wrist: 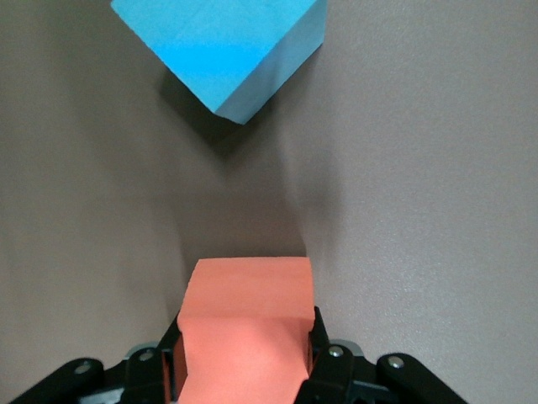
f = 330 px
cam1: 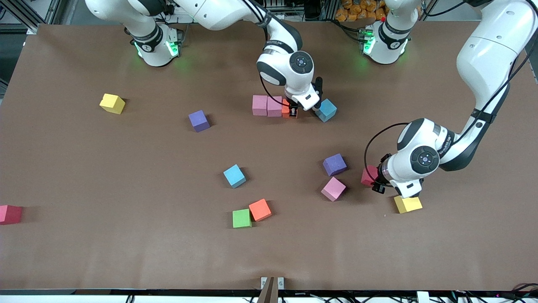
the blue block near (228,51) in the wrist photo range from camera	120 millimeters
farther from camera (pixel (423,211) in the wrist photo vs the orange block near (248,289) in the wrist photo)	pixel (423,211) in the wrist photo
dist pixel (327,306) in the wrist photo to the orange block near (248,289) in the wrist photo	65 millimeters
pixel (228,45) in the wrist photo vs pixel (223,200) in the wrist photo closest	pixel (228,45) in the wrist photo
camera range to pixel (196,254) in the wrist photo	197 millimeters
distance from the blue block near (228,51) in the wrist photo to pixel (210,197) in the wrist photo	90 millimeters
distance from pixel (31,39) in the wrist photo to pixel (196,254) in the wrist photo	161 millimeters
